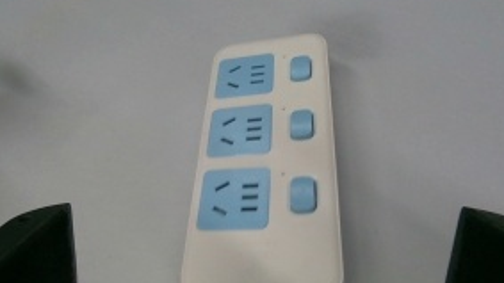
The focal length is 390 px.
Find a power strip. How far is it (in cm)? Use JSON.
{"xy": [264, 267], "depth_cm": 16.5}
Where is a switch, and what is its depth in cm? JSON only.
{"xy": [303, 187], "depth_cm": 18.0}
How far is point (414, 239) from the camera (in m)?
0.18
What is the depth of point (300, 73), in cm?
21.8
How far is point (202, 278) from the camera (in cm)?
17.0
